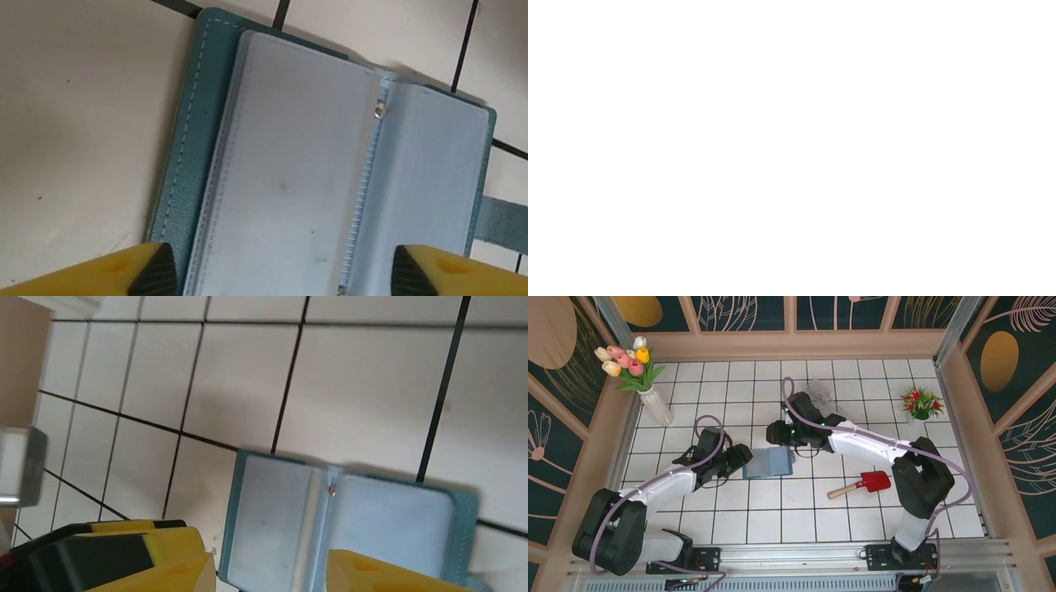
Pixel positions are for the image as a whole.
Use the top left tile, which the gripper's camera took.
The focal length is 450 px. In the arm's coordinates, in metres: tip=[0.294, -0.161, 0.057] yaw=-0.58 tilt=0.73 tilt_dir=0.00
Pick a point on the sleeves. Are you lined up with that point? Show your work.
Sleeves: at (292, 200)
Going straight down, the gripper lands at: (197, 211)
Offset right in the image ~ 0.031 m
Offset up in the image ~ -0.001 m
Image right, in the arm's axes = (cos(yaw), sin(yaw)) = (cos(-0.58), sin(-0.58)) = (0.836, -0.548)
Image up, in the arm's axes = (-sin(yaw), cos(yaw)) = (0.548, 0.836)
Move = offset right * image right + offset up * image up = 0.031 * (0.836, -0.548) + (-0.001) * (0.548, 0.836) = (0.025, -0.018) m
Target = tip + move = (0.294, -0.161) + (0.025, -0.018) = (0.319, -0.179) m
Length of the move = sqrt(0.025**2 + (-0.018)**2) = 0.031 m
Lined up (within 0.02 m)? 0.031 >= 0.02, so no
